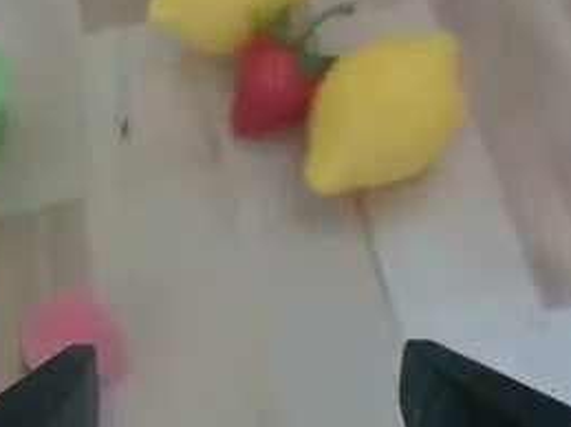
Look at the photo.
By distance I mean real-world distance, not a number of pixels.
- Euclidean distance the spot at [192, 122] to the spot at [521, 16]: 12.6 cm
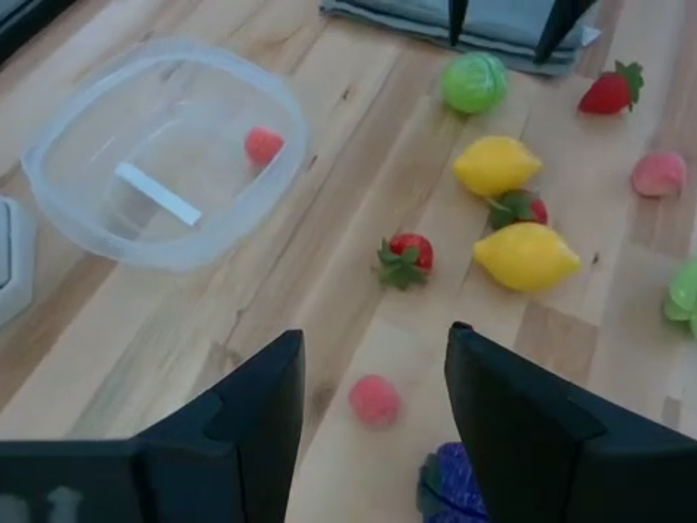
- Euclidean distance the spot at [79, 419] to the spot at [461, 236]: 27.2 cm
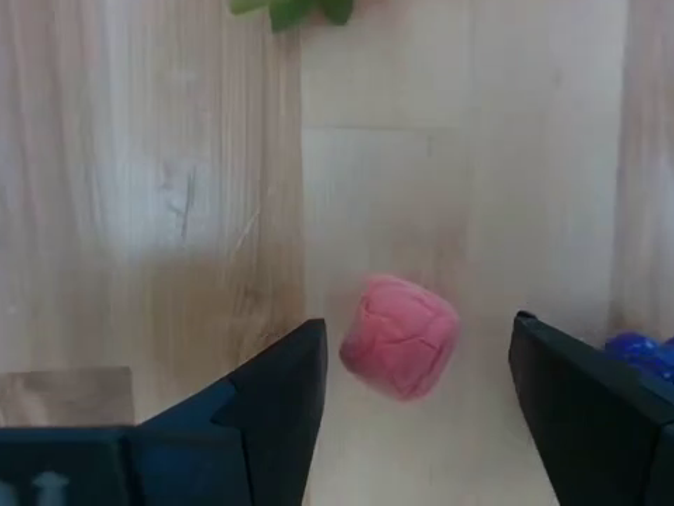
- Euclidean distance the spot at [291, 49] to the spot at [375, 294]: 6.3 cm
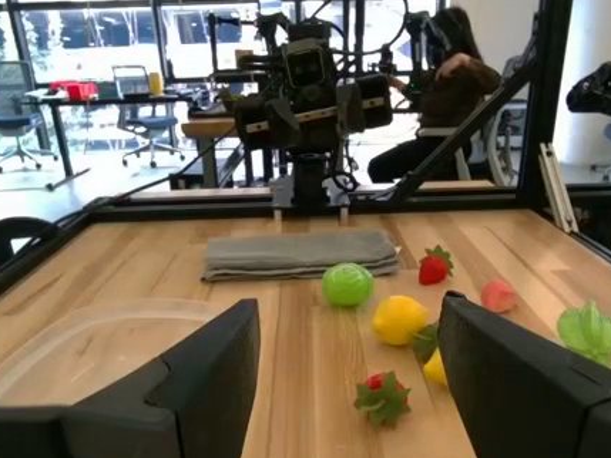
- Euclidean distance the spot at [281, 34] to the spot at [583, 212]: 54.4 cm
